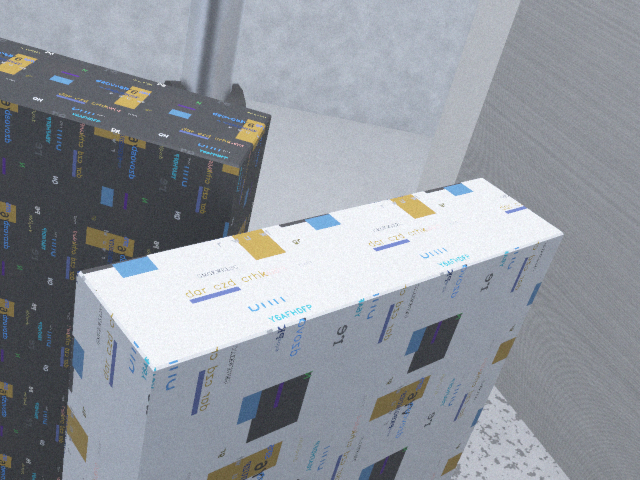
Prompt: Judge whether the spot at pixel (79, 342) lies more than 0.1 meters away from the camera.
Response: Yes.

Prompt: Distance of the spot at pixel (124, 23) from the lens (m)?
Response: 2.85 meters.

Prompt: Depth reading at the spot at pixel (386, 119) (m)?
Response: 3.07 meters.

